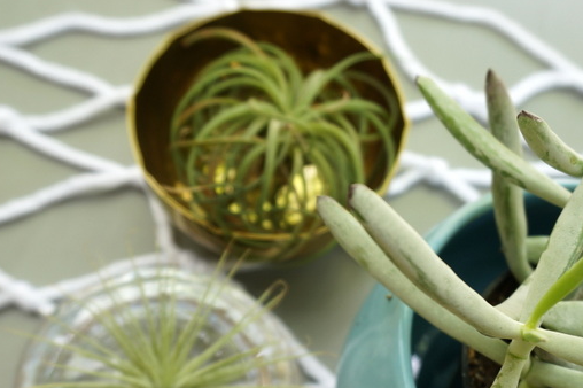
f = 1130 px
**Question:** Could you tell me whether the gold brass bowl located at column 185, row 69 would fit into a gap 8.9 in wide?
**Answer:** yes

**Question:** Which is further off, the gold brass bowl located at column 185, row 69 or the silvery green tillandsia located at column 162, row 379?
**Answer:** the gold brass bowl

